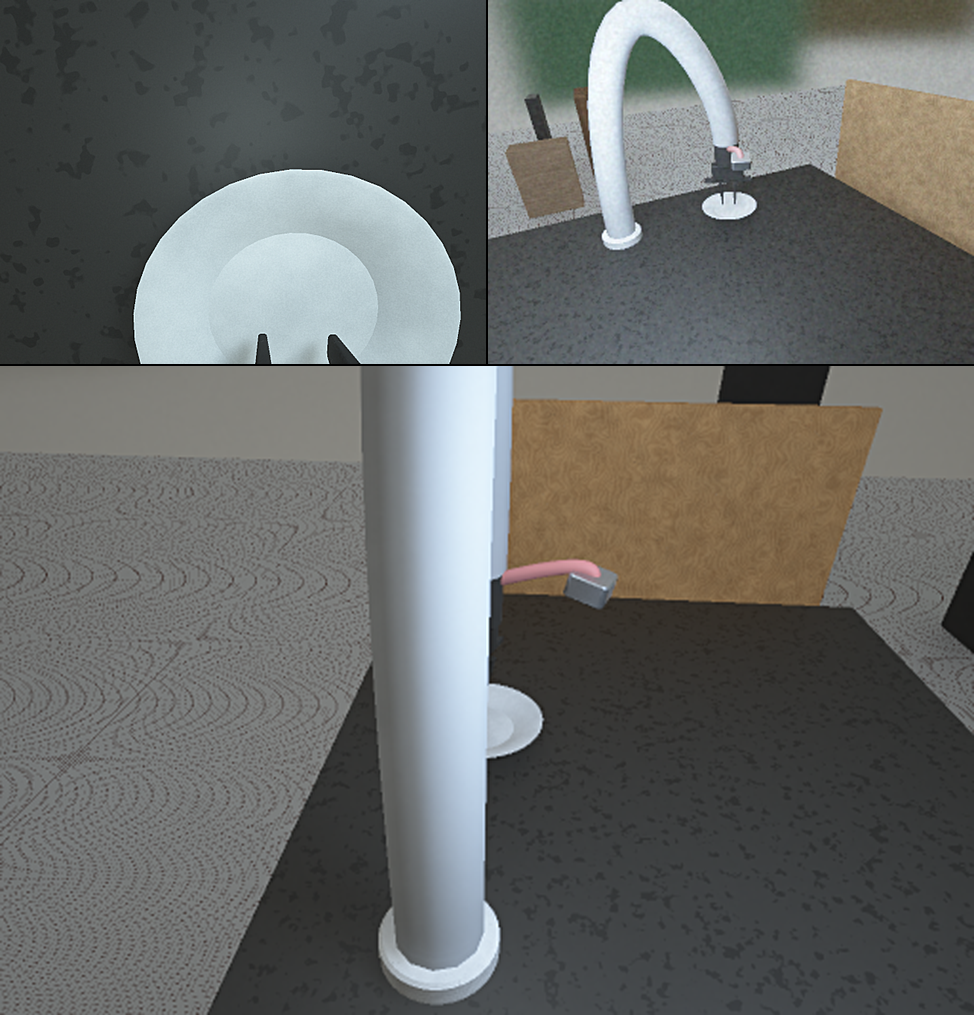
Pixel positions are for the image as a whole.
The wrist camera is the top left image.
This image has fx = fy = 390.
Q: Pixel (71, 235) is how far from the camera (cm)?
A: 18.1
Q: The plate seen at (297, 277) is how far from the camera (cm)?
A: 18.3
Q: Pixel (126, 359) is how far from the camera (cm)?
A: 19.6
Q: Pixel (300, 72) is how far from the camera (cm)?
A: 16.6
